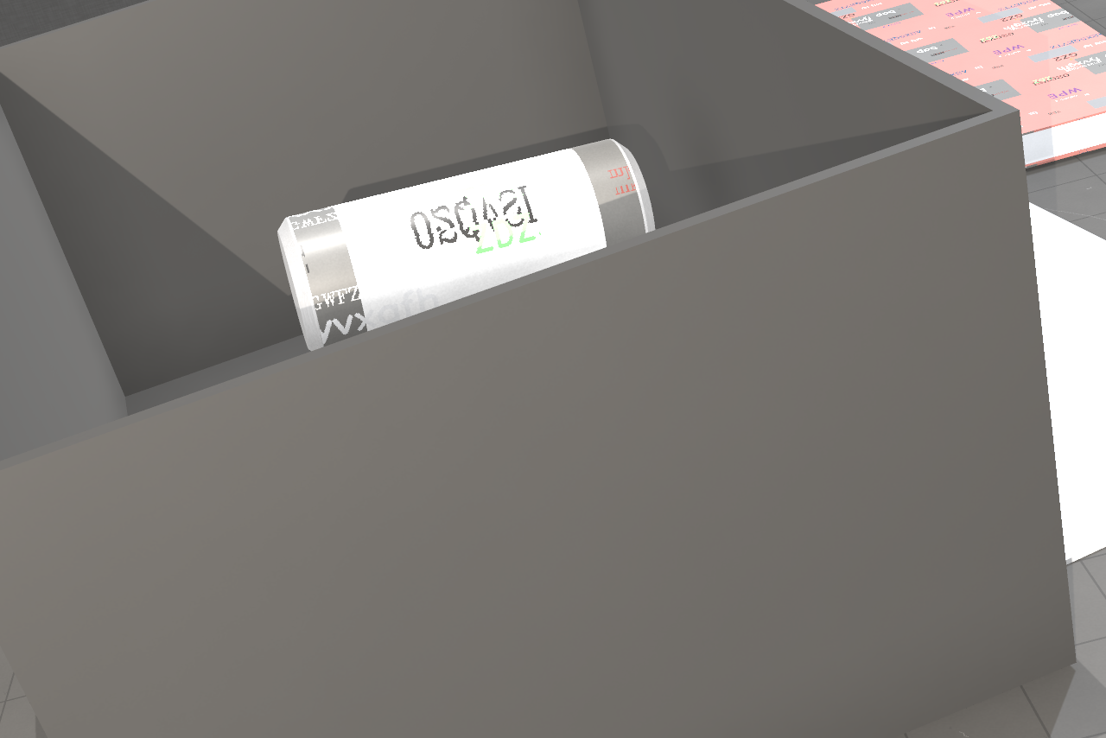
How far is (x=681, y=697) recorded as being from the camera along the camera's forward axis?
426 millimetres

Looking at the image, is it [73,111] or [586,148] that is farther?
[73,111]

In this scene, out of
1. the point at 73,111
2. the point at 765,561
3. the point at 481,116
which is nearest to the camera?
the point at 765,561

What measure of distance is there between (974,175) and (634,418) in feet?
0.324

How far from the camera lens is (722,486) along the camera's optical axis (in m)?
0.401

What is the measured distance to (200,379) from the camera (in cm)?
74.6

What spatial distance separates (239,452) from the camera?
0.360 metres

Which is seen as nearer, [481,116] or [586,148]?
[586,148]

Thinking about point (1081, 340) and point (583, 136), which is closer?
point (1081, 340)

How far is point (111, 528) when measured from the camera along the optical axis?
0.359 metres

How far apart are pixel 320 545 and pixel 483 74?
399mm

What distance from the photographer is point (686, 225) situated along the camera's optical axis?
369 mm

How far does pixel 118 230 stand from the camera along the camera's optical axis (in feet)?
2.349

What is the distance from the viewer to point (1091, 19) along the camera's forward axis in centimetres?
87.9

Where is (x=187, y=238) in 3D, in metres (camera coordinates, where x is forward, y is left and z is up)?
(0.726, 0.163, 0.058)

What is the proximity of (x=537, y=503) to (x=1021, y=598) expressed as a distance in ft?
0.485

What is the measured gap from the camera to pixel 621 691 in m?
0.419

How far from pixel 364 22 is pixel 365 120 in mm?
44

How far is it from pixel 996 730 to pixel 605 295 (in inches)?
7.07

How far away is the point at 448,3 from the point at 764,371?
0.376 metres

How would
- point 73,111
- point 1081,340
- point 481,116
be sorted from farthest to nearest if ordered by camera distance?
point 481,116, point 73,111, point 1081,340

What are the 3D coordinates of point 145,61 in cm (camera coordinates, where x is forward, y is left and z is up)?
(68.9, 17.2, 13.0)

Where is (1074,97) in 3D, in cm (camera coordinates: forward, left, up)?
(75.1, -24.1, 12.5)
